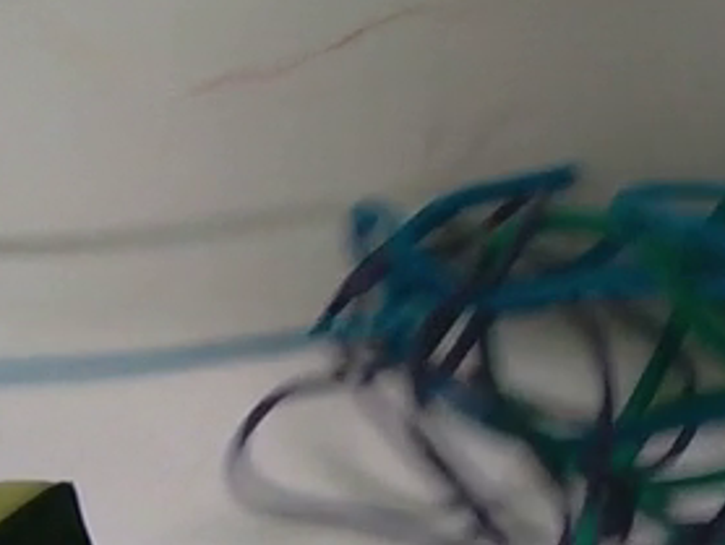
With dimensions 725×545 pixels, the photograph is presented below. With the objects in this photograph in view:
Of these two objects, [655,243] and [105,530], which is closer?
[655,243]

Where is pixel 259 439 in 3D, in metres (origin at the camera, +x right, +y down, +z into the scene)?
(-0.015, 0.025, 0.166)

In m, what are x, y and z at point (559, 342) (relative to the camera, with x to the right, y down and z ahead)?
(0.029, 0.010, 0.151)

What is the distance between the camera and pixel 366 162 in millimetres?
157

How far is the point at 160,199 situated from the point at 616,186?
71 millimetres

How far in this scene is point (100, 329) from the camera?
0.172 m

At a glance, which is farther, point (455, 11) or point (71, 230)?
point (71, 230)

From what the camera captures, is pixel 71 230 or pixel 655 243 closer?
pixel 655 243

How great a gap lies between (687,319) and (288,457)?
65mm

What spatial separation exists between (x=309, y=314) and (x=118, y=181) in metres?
0.037

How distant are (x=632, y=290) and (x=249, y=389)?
6.1 centimetres

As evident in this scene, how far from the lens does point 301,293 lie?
162 millimetres

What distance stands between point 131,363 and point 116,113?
0.129ft

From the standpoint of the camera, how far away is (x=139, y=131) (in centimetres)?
16.7

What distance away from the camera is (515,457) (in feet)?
0.508

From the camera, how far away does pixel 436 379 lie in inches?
6.19

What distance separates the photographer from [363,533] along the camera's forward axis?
16.3 centimetres

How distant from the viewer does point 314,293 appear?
6.35 inches

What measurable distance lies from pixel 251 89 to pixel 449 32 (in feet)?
0.105

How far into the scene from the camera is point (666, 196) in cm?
14.5

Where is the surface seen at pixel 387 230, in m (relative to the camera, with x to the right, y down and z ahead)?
(0.004, -0.006, 0.157)
